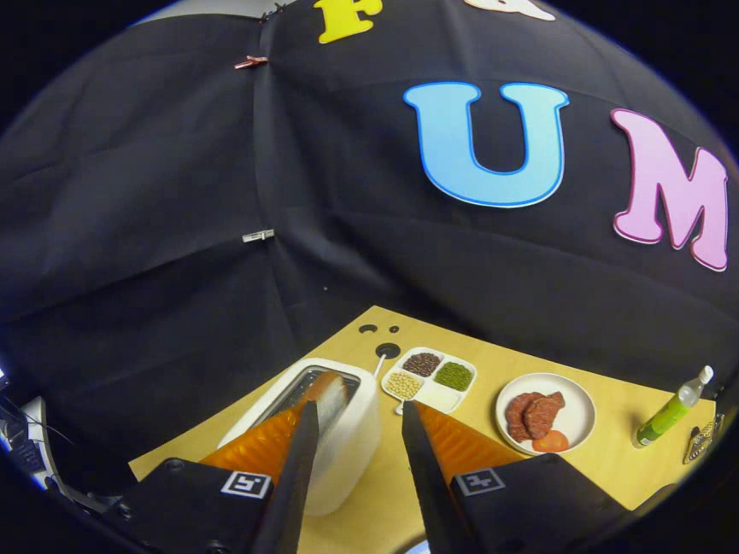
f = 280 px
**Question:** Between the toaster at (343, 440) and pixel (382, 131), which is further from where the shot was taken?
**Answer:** Pixel (382, 131) is more distant.

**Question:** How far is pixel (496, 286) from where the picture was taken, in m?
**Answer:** Looks like 0.56 metres.

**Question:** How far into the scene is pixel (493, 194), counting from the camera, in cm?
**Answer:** Estimated at 49 centimetres.

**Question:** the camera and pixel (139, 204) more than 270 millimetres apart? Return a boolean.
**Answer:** true

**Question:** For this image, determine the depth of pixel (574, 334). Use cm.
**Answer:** 48 centimetres or so.

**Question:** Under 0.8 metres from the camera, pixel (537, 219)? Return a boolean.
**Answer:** true

